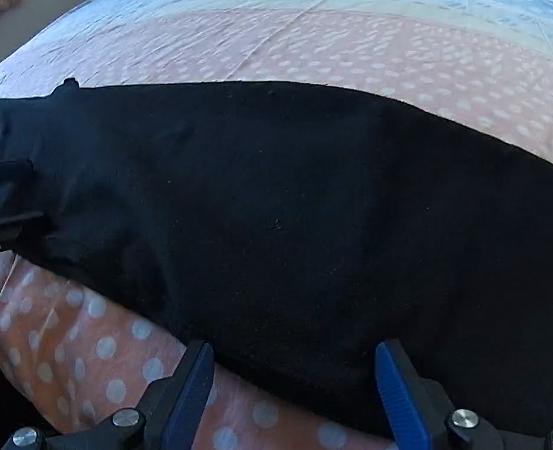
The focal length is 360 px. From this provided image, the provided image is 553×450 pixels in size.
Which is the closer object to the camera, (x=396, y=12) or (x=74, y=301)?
(x=74, y=301)

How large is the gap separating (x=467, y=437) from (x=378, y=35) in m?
0.335

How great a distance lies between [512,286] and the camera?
0.115 metres

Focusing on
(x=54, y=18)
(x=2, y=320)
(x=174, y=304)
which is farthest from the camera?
(x=54, y=18)

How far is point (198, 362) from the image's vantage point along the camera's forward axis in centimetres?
10.1

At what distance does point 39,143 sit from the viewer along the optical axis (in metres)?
0.242

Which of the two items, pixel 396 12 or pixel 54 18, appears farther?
pixel 54 18

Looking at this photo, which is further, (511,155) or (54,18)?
(54,18)

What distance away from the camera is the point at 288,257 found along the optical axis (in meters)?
0.138

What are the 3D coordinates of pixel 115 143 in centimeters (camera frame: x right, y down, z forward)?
(-10.1, -5.2, 20.6)

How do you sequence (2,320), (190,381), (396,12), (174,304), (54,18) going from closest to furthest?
(190,381) → (174,304) → (2,320) → (396,12) → (54,18)

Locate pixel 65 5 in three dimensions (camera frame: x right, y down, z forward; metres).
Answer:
(-1.057, -1.120, 1.328)

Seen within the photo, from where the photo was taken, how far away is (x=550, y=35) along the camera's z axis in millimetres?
333

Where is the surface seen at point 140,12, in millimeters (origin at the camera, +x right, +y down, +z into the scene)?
(-232, -362, 503)

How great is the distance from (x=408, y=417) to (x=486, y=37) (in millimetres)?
390

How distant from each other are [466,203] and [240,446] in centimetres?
13.1

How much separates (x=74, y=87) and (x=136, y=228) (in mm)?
220

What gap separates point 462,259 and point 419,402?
0.067 metres

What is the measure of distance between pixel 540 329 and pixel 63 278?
22.3 centimetres

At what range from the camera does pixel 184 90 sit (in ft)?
0.743

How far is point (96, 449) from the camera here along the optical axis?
58mm

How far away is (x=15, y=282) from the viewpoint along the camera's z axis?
175mm

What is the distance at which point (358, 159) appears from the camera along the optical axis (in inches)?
6.06
